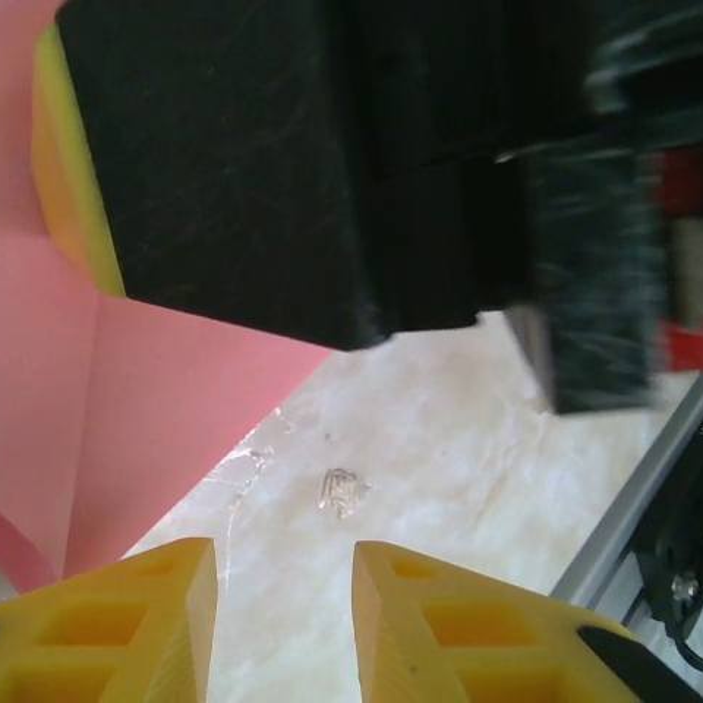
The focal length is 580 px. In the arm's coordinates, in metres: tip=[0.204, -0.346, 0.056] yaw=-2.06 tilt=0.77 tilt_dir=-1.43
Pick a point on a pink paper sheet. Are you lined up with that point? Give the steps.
Pink paper sheet: pixel (57, 410)
Spot straight below the gripper: (167, 506)
Error right in the image ≈ -0.023 m
Error up in the image ≈ 0.023 m
Image right, in the arm's axes = (cos(yaw), sin(yaw)) = (cos(-2.06), sin(-2.06)) = (-0.470, -0.883)
Image up, in the arm's axes = (-sin(yaw), cos(yaw)) = (0.883, -0.470)
Move = error right * image right + error up * image up = -0.023 * (-0.470, -0.883) + 0.023 * (0.883, -0.470) = (0.031, 0.009) m
New position = tip + move = (0.204, -0.346) + (0.031, 0.009) = (0.235, -0.337) m
Distance to move = sqrt(0.031^2 + 0.009^2) = 0.032 m
Lined up (within 0.02 m)? 0.032 >= 0.02, so no
